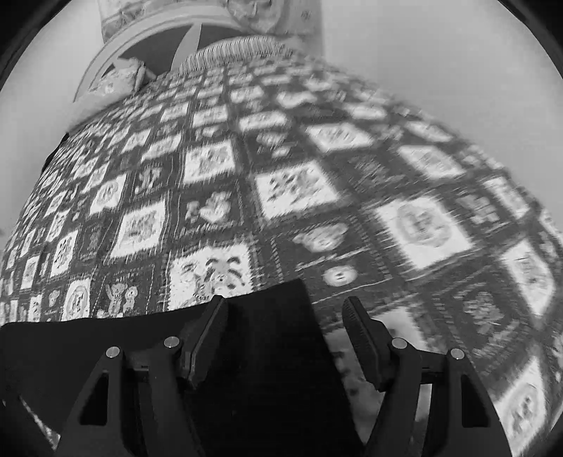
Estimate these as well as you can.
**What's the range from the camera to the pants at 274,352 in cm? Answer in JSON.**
{"result_cm": 12.5}

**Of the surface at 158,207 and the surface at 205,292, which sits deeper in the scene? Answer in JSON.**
{"result": "surface at 158,207"}

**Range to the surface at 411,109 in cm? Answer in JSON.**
{"result_cm": 38.4}

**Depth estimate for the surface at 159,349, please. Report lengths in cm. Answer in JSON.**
{"result_cm": 6.6}

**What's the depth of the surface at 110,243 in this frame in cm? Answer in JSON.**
{"result_cm": 21.3}

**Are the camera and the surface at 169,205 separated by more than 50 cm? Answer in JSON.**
{"result": false}

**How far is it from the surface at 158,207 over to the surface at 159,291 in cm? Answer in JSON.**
{"result_cm": 12.4}

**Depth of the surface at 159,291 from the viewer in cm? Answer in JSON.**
{"result_cm": 16.9}

